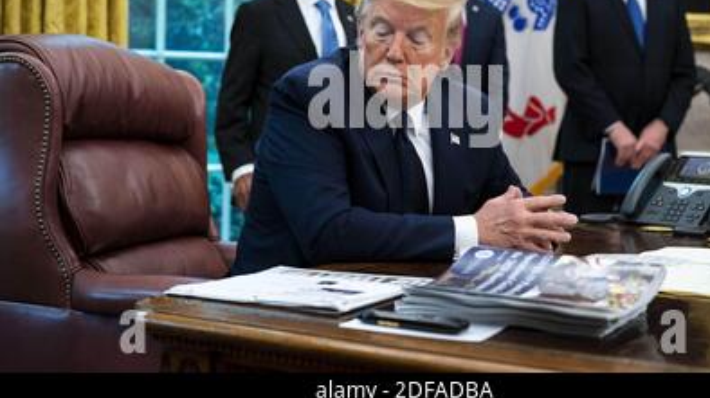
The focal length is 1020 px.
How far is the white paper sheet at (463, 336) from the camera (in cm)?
120.9
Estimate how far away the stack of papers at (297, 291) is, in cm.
139.9
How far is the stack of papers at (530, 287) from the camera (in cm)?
127.0
